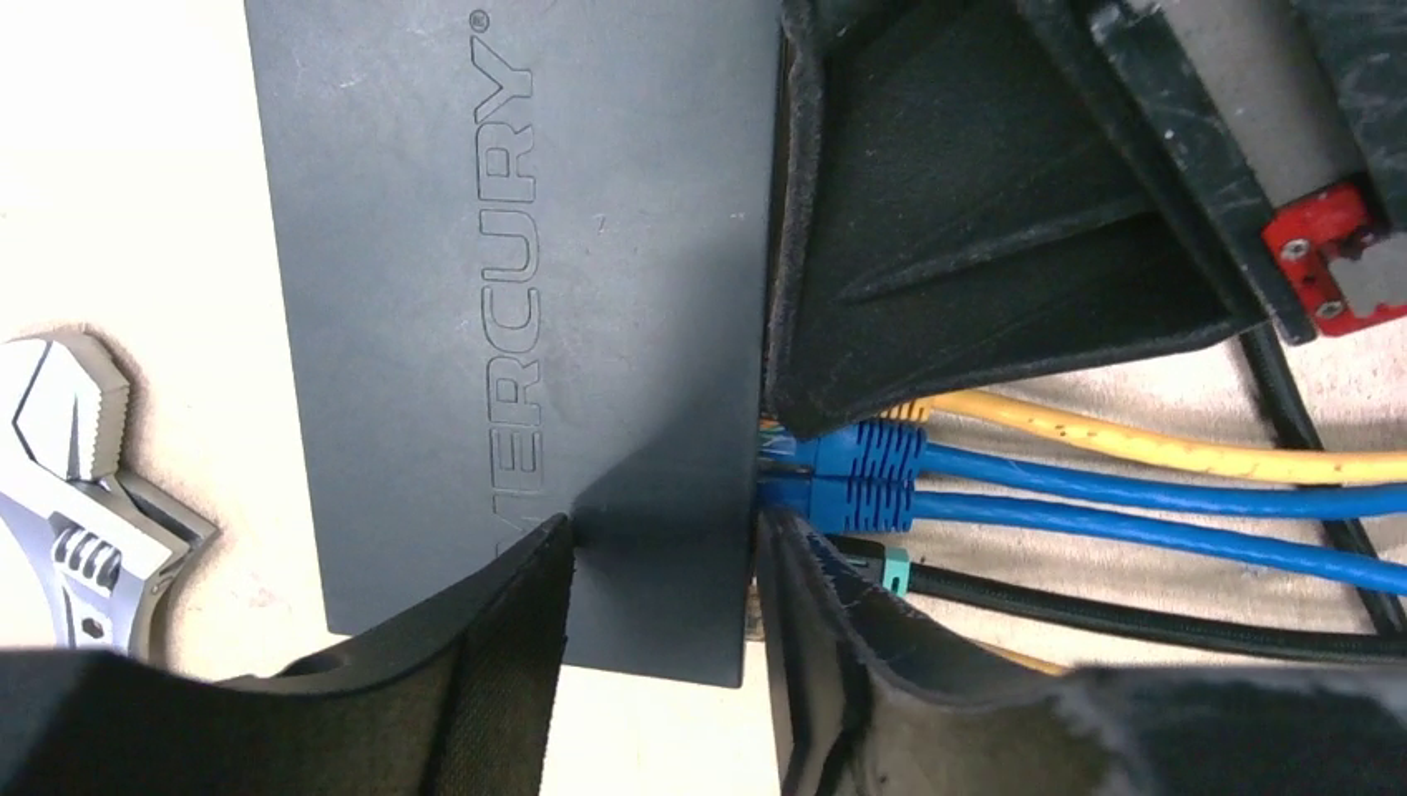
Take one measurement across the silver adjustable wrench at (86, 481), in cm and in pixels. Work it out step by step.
Actual span ≈ 7.8 cm
Opposite edges: (17, 341), (152, 616)
Span in the image = √((152 - 17)² + (616 - 341)²) = 306 px
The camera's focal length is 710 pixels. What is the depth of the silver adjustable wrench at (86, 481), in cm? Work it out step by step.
Depth = focal length · actual span / span in the image = 710 · 7.8 / 306 = 18.1 cm
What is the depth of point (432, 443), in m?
0.145
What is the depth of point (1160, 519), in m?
0.149
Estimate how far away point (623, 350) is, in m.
0.135
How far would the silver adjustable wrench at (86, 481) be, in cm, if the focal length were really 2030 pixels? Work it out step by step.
Depth = focal length · actual span / span in the image = 2030 · 7.8 / 306 = 51.7 cm
